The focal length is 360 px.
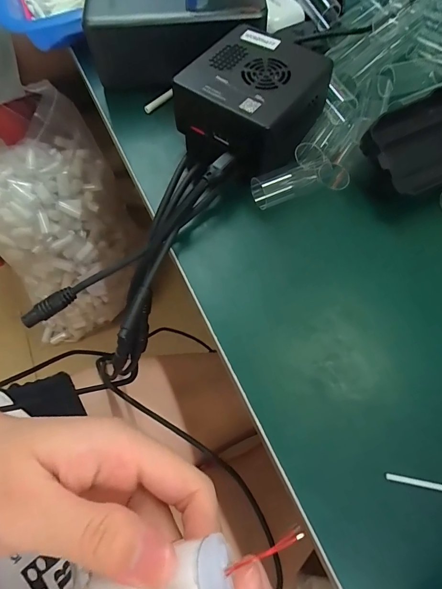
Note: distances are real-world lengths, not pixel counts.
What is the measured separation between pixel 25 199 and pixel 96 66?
0.47m

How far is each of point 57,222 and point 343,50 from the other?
56.2 centimetres

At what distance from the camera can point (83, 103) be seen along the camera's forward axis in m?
0.81

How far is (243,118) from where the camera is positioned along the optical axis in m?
0.21

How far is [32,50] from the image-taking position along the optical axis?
61.0 cm

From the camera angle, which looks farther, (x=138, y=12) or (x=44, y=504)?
(x=138, y=12)

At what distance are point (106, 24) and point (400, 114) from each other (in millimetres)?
207

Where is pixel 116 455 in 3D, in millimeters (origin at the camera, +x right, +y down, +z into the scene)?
(-40, 62, 136)

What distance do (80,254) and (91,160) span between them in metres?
0.21

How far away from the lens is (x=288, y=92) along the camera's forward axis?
0.691 feet

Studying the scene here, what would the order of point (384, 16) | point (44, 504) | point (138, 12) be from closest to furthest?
point (44, 504)
point (138, 12)
point (384, 16)

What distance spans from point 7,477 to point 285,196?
0.672 ft

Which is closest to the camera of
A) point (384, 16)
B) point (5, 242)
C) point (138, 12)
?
point (138, 12)

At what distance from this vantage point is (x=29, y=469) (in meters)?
0.13

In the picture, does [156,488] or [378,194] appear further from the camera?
[378,194]

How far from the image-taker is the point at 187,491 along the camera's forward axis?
0.461 ft

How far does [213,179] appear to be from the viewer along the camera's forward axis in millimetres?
218

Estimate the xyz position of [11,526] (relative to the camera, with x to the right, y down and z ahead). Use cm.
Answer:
(-6.9, 7.7, 11.8)

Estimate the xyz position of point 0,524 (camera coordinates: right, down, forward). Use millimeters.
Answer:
(-73, 76, 118)

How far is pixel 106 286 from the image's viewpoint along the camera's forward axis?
80.5cm

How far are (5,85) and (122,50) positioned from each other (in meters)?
0.56

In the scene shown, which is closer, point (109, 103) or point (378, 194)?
point (378, 194)

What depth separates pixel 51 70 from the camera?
679 millimetres
